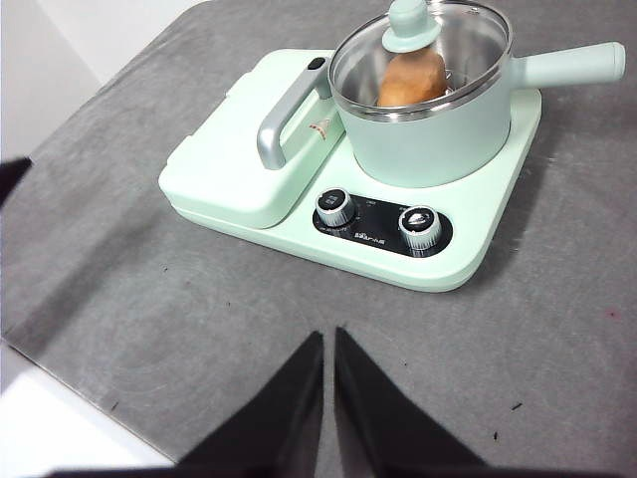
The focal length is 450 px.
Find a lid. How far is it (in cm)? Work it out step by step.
Pixel: (472, 42)
Endpoints: (330, 76), (511, 45)
Size in pixels = sqrt((511 - 330)**2 + (76 - 45)**2) = 184 px
Real size ~ 15.4 cm
Depth = focal length * real size / size in pixels = 450 * 15.4 / 184 = 37.7 cm
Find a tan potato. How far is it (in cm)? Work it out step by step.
Pixel: (414, 79)
Endpoints: (381, 85), (444, 69)
Size in pixels = sqrt((444 - 381)**2 + (85 - 69)**2) = 65 px
Real size ~ 5.5 cm
Depth = focal length * real size / size in pixels = 450 * 5.5 / 65 = 38.1 cm
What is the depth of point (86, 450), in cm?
41.8
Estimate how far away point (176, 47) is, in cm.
92.7
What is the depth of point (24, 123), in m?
1.40
